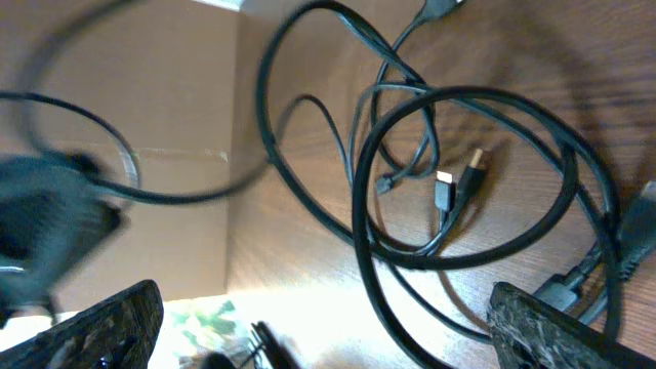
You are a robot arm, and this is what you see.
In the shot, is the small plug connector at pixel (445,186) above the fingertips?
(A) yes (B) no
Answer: A
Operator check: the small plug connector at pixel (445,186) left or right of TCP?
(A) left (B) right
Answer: B
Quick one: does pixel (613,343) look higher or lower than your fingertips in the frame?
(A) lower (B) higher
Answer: A
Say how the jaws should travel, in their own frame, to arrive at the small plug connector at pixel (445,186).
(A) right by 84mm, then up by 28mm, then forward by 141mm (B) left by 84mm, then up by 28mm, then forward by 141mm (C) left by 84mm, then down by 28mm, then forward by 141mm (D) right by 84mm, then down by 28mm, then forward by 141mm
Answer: D
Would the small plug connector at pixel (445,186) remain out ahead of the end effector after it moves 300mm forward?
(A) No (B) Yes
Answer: A
